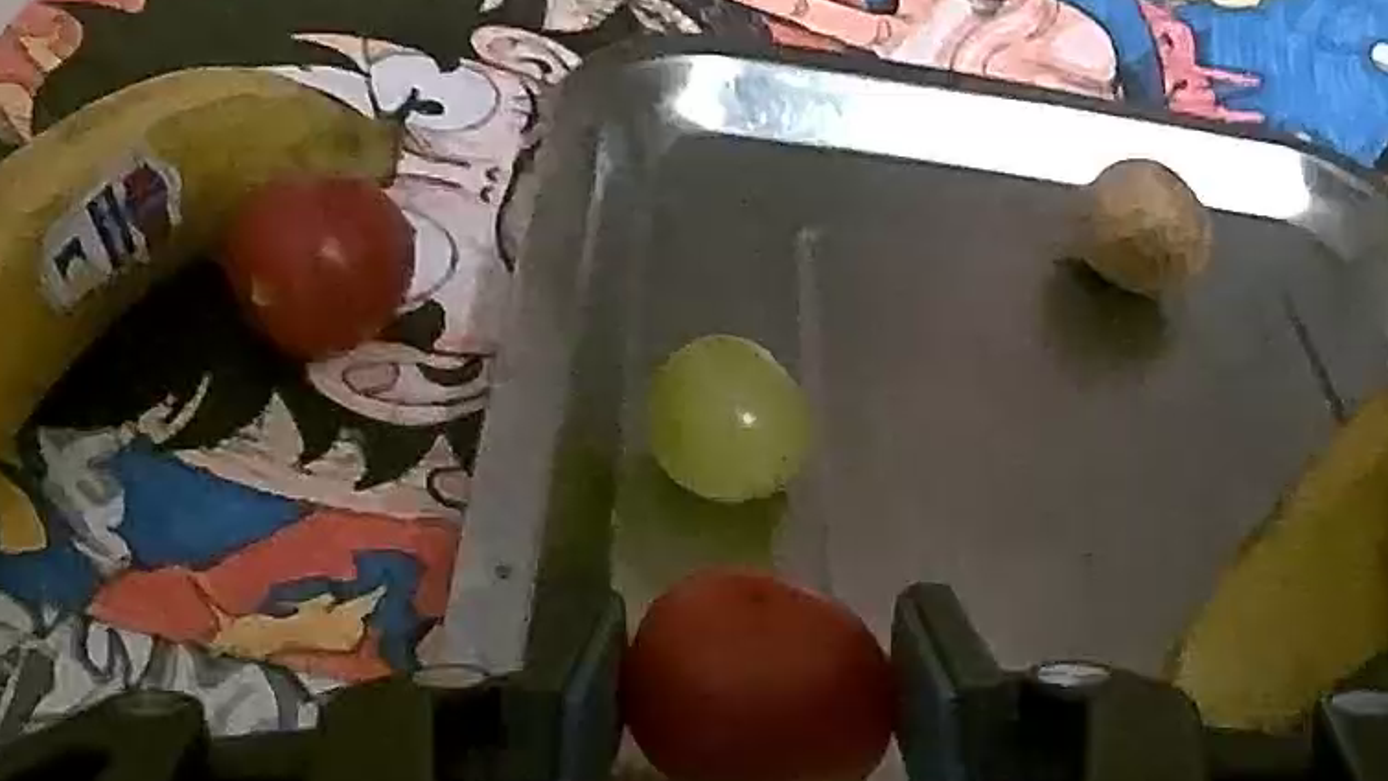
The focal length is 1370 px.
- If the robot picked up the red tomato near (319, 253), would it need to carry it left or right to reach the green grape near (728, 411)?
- right
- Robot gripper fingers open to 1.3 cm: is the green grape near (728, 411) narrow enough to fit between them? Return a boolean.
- false
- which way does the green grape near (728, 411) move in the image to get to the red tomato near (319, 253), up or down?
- up
